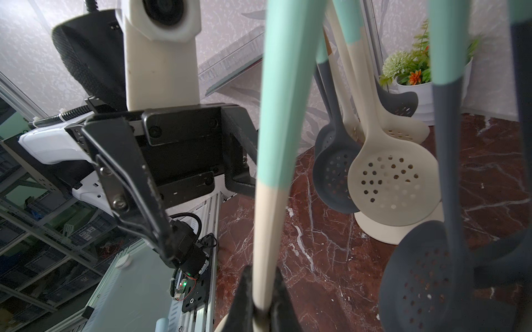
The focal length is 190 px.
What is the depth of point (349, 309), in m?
0.287
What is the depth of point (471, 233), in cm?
27.6
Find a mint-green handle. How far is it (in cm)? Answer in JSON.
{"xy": [344, 14], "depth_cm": 18.4}
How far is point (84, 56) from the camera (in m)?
0.149
